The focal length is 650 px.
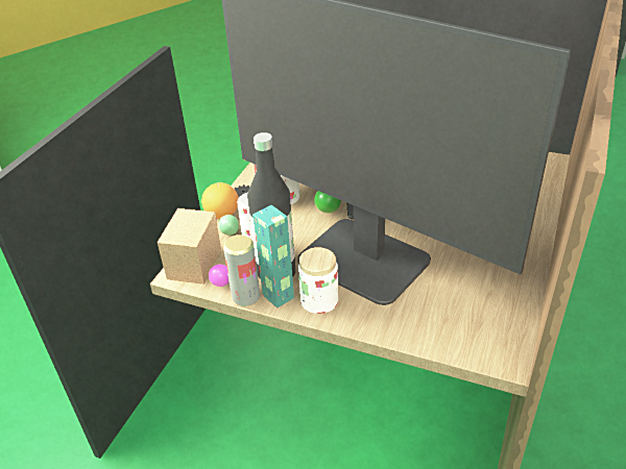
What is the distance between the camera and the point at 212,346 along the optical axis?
2188mm

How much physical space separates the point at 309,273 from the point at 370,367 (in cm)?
105.9

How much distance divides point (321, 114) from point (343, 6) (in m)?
0.203

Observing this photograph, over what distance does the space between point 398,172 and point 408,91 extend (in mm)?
152

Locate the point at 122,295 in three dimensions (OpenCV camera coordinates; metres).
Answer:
(-0.533, 0.171, 1.808)

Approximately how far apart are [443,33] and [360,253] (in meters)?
0.500

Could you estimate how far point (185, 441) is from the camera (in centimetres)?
190.8

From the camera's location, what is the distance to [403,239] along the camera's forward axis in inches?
52.42

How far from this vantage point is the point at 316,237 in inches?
53.06

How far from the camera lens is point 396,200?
1134mm

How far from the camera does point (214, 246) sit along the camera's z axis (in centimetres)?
128.6

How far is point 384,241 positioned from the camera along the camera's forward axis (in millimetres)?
1263

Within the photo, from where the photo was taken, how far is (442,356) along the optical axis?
1094mm

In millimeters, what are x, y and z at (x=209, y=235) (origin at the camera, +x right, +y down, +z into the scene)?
(-200, 1, 1249)

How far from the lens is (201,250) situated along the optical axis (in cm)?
121.8

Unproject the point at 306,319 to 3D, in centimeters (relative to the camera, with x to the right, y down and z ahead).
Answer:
(-1.2, 15.2, 117.0)

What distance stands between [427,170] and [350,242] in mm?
305

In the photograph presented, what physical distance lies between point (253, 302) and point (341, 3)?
1.771 feet
